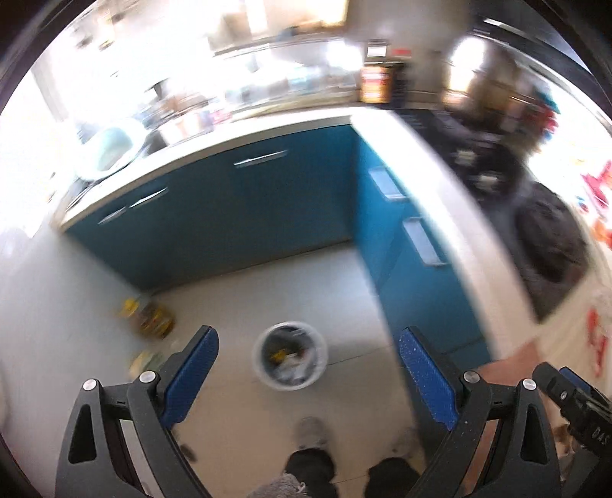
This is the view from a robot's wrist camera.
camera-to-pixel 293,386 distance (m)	0.69
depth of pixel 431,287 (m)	0.49
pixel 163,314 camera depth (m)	1.03
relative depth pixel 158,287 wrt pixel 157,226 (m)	0.35
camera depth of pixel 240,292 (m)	1.15
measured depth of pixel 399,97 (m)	0.60
